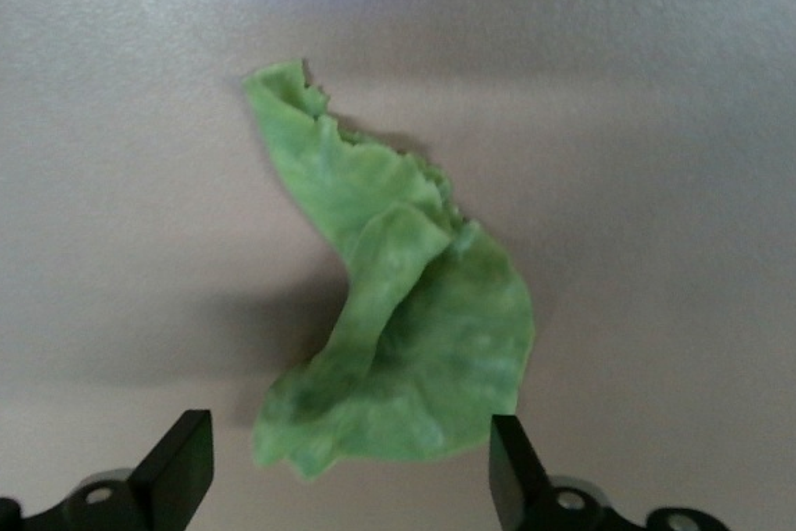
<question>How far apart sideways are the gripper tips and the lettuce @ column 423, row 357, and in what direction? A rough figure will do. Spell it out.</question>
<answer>right: twenty-three millimetres</answer>
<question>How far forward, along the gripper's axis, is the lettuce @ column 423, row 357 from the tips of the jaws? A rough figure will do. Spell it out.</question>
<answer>nineteen millimetres</answer>
